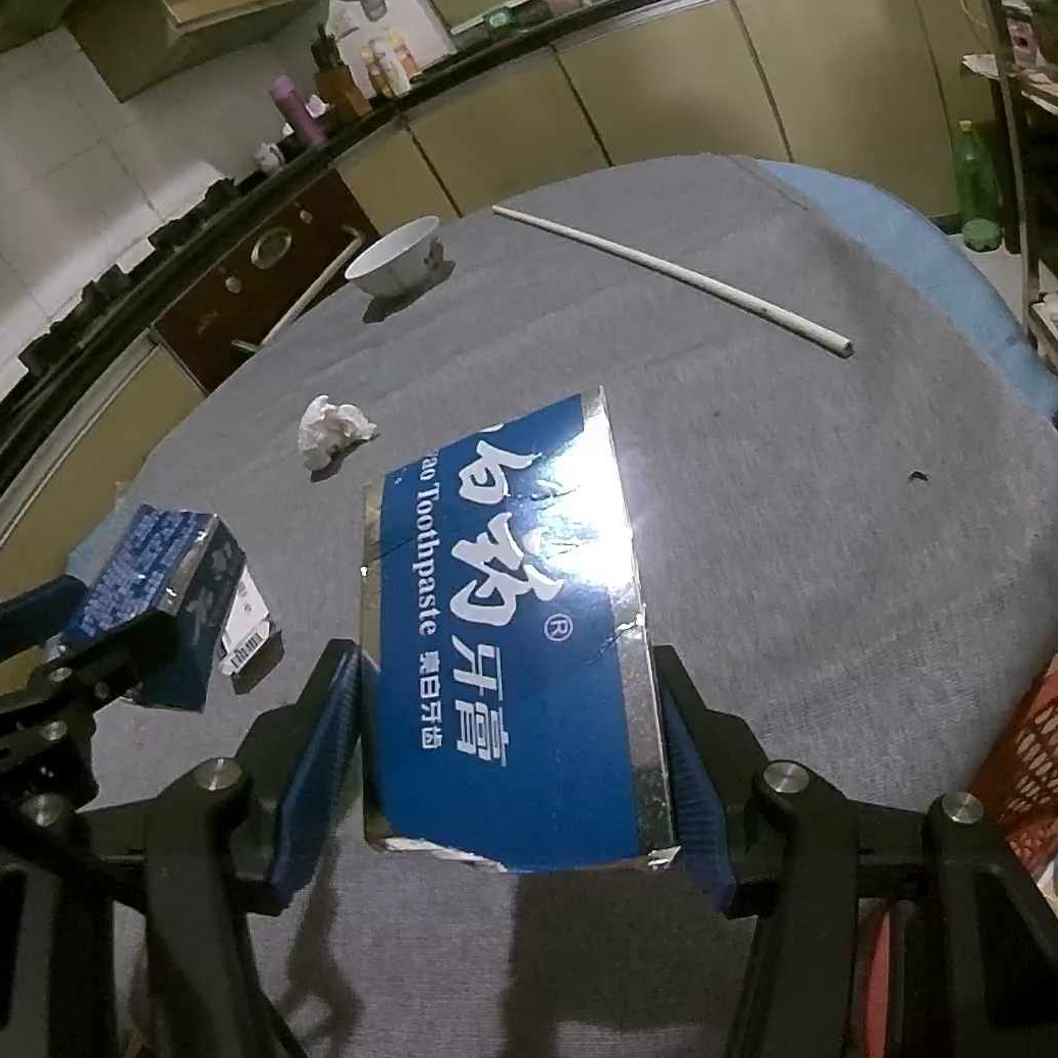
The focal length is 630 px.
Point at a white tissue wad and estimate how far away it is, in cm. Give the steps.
Pixel: (327, 426)
Edge pixels: (299, 445), (358, 408)
Apparent size = sqrt((358 - 299)**2 + (445 - 408)**2) = 70 px
Physical size ~ 5.3 cm
Distance = focal length * physical size / apparent size = 630 * 5.3 / 70 = 47.7 cm
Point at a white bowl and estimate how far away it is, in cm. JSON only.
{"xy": [401, 260], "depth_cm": 60.5}
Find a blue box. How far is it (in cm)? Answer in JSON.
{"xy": [514, 743], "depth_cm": 9.4}
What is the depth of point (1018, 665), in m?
0.149
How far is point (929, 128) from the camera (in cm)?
101.0
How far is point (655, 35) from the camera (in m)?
1.091
